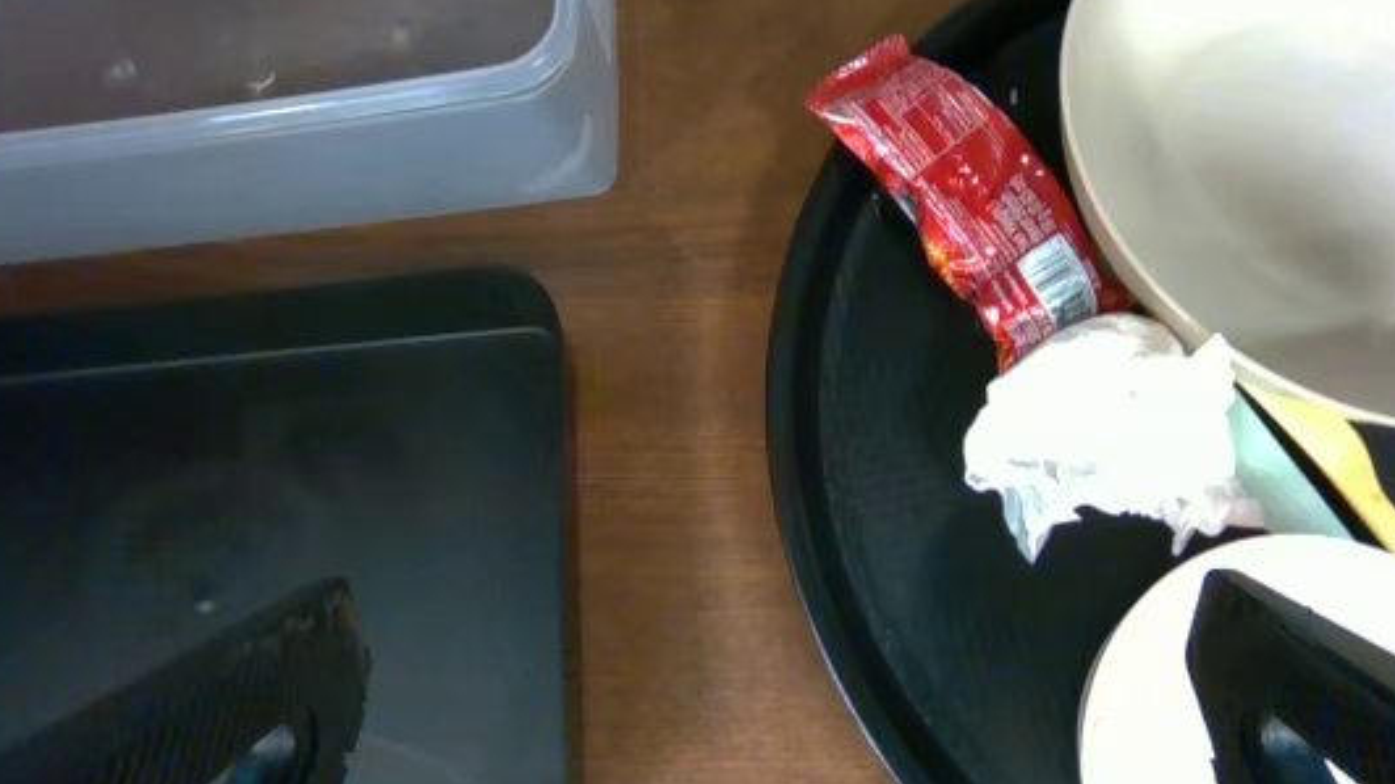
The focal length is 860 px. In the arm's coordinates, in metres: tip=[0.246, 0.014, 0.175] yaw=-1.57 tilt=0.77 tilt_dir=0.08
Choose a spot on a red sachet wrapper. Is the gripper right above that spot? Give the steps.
Red sachet wrapper: at (947, 156)
Spot straight below the gripper: (820, 602)
Offset right in the image ≈ 0.041 m
Offset up in the image ≈ 0.137 m
Image right, in the arm's axes = (cos(yaw), sin(yaw)) = (cos(-1.57), sin(-1.57)) = (0.001, -1.000)
Image up, in the arm's axes = (-sin(yaw), cos(yaw)) = (1.000, 0.001)
Move = offset right × image right + offset up × image up = 0.041 × (0.001, -1.000) + 0.137 × (1.000, 0.001) = (0.137, -0.041) m
Target = tip + move = (0.246, 0.014) + (0.137, -0.041) = (0.383, -0.027) m
Distance to move = √(0.137² + (-0.041)²) = 0.143 m
Lined up (within 0.02 m)? 0.143 ≥ 0.02, so no
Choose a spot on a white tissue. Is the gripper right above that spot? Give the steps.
White tissue: at (1100, 433)
Spot straight below the gripper: (820, 602)
Offset right in the image ≈ 0.082 m
Offset up in the image ≈ 0.047 m
Image right, in the arm's axes = (cos(yaw), sin(yaw)) = (cos(-1.57), sin(-1.57)) = (0.001, -1.000)
Image up, in the arm's axes = (-sin(yaw), cos(yaw)) = (1.000, 0.001)
Move = offset right × image right + offset up × image up = 0.082 × (0.001, -1.000) + 0.047 × (1.000, 0.001) = (0.047, -0.082) m
Target = tip + move = (0.246, 0.014) + (0.047, -0.082) = (0.293, -0.068) m
Distance to move = √(0.047² + (-0.082)²) = 0.095 m
Lined up (within 0.02 m)? 0.095 ≥ 0.02, so no
